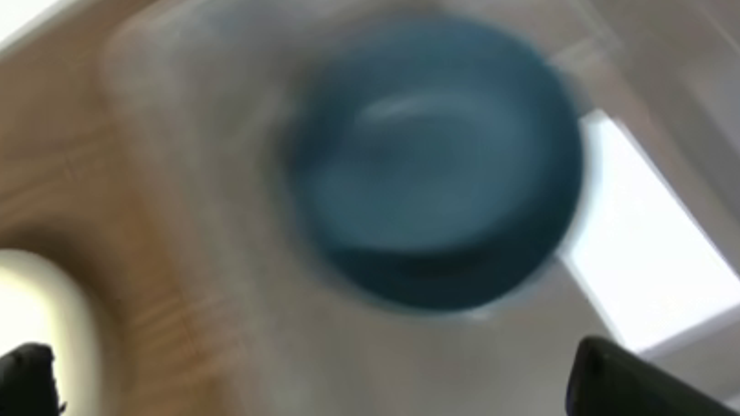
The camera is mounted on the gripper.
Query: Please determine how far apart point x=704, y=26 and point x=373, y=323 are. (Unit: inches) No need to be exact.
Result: 11
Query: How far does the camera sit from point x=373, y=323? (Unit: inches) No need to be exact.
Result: 15
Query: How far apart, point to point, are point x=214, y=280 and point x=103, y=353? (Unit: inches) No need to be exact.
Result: 4
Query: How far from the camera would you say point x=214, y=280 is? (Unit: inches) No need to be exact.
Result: 16
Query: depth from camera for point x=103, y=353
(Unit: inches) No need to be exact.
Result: 16
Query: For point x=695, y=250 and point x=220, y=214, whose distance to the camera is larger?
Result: point x=220, y=214
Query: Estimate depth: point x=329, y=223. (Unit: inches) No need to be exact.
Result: 14
